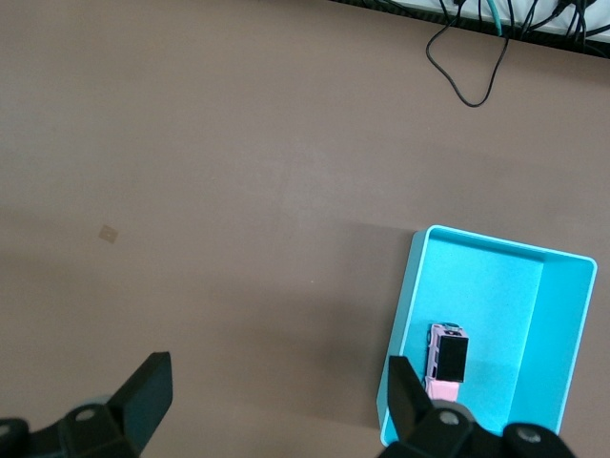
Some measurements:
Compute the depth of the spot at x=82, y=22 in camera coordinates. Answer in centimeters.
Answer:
From the lens, the spot at x=82, y=22 is about 62.4 cm away.
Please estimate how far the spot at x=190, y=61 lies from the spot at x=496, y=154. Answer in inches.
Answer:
distance from the spot at x=190, y=61 to the spot at x=496, y=154 is roughly 21.1 in
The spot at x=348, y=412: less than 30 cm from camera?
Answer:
Nope.
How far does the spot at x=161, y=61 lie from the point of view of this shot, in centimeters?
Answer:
The distance between the lens and the spot at x=161, y=61 is 62.1 cm.
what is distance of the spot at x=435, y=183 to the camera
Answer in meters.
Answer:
From the viewpoint of this photo, the spot at x=435, y=183 is 0.613 m away.
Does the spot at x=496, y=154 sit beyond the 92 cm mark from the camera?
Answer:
Nope.
